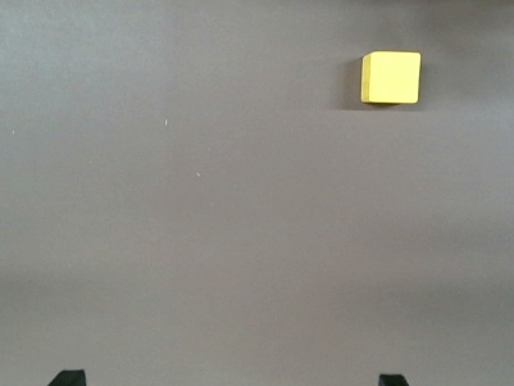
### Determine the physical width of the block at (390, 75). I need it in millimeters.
I'd estimate 56 mm.

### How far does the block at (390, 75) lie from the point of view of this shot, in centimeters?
It's 49.3 cm away.

